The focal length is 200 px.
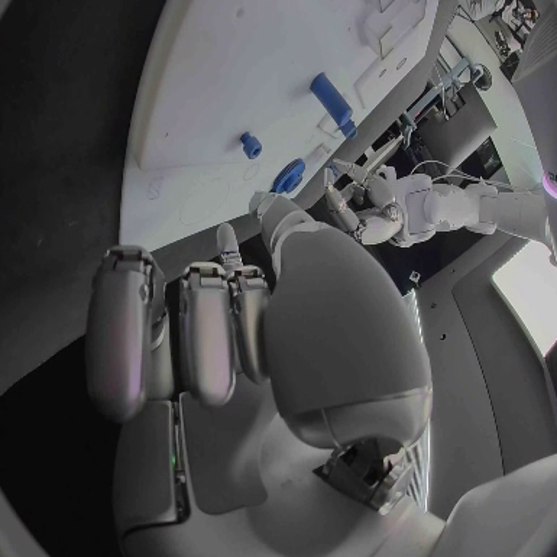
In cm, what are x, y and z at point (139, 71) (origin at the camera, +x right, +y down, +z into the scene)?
(-6.9, -7.9, 5.8)

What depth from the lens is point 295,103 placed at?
0.448 ft

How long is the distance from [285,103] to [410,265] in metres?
3.126

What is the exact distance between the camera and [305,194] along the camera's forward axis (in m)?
0.510

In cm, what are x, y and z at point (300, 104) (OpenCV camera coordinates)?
(2.0, -12.3, 14.4)

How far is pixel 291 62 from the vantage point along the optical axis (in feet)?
0.308

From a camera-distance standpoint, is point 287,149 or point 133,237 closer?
point 133,237

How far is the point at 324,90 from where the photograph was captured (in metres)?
0.120

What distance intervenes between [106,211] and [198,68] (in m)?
0.107

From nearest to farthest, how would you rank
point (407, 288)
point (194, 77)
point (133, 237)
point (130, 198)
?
point (194, 77) < point (130, 198) < point (133, 237) < point (407, 288)

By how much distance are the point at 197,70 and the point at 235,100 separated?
0.034 meters

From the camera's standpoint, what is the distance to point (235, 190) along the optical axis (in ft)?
0.703

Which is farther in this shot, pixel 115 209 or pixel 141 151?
pixel 115 209

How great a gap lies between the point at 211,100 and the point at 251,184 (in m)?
0.150

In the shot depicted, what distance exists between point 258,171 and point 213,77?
146 mm

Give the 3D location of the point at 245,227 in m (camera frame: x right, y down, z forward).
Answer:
(-0.066, -0.080, 0.377)

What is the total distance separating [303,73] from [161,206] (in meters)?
0.141

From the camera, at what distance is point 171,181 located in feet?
0.418

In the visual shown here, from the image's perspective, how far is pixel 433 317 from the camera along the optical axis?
2.218 meters

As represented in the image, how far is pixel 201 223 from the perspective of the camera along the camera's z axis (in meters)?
0.220

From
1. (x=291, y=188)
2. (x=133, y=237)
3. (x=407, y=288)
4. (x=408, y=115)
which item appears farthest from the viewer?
(x=407, y=288)

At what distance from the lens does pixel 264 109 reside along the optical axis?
4.63 inches

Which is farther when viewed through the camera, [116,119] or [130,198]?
[130,198]
